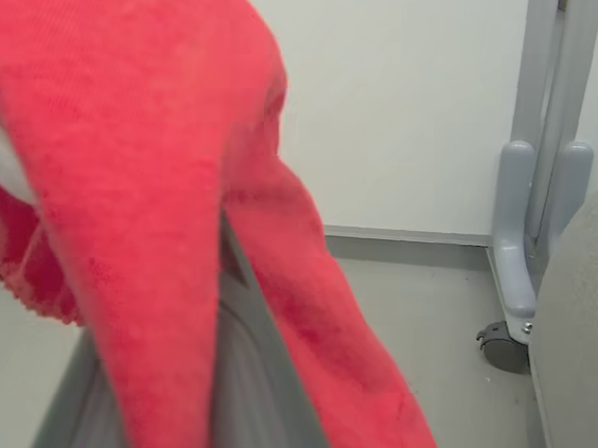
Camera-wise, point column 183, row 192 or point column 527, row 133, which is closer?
Point column 183, row 192.
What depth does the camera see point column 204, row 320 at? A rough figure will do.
About 3 inches.
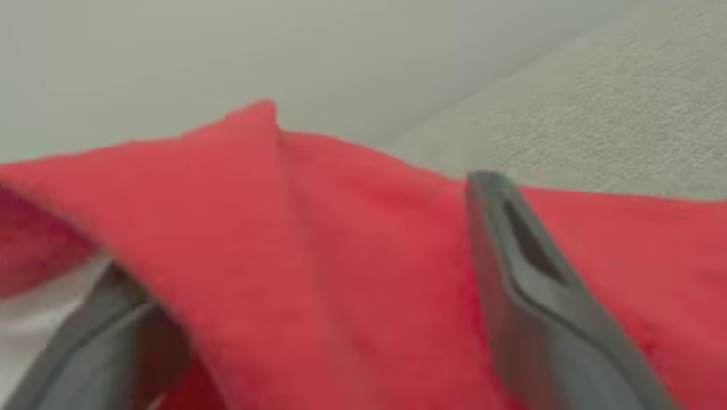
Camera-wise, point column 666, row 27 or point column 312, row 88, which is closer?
Point column 666, row 27.
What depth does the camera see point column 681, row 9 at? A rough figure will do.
About 19 inches.
